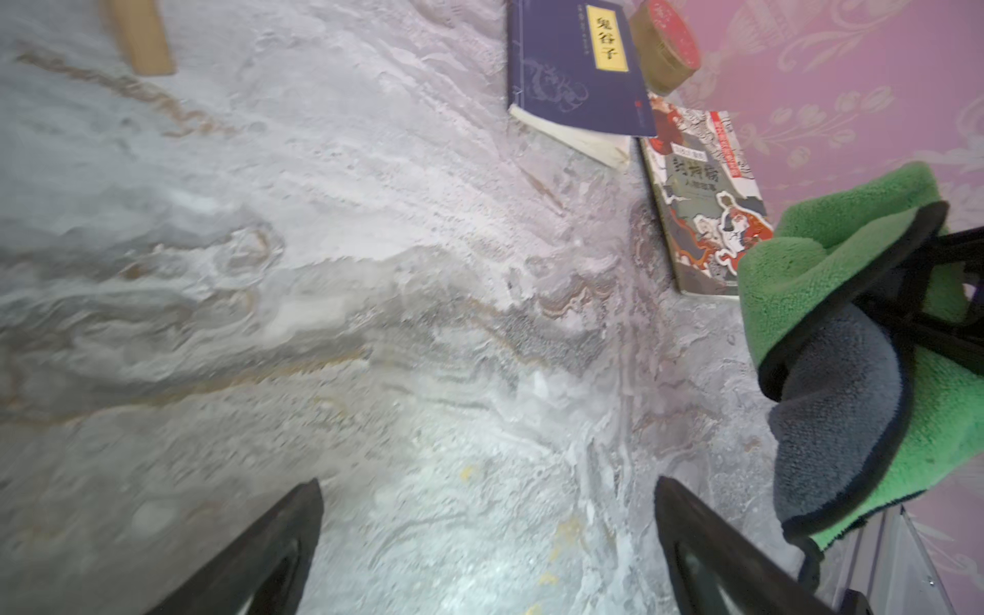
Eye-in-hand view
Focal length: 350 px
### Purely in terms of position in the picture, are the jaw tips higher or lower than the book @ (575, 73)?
lower

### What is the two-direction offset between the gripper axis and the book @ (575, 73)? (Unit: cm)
7.9 centimetres to the right; 12.0 centimetres up

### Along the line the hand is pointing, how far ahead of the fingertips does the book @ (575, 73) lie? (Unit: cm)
30.2 centimetres

